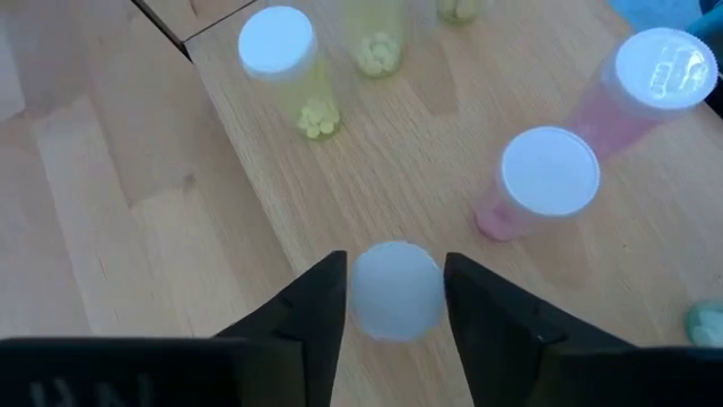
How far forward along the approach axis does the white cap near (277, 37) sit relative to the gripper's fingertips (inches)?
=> 1.6
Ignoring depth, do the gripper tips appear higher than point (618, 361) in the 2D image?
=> Yes.
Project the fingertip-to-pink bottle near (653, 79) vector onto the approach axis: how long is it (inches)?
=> 0.5
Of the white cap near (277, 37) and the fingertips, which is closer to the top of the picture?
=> The white cap near (277, 37).
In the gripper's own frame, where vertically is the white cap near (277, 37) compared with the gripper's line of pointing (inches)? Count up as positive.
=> +2.6
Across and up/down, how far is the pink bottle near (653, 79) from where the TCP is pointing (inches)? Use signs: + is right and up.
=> (+2.8, +2.1)
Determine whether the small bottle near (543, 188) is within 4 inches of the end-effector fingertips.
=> Yes.
